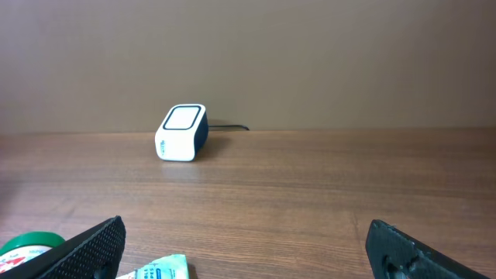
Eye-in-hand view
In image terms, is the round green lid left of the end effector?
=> yes
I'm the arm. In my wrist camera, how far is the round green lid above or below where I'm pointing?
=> down by 0.143 m
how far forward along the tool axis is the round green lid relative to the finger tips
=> 0.130 m
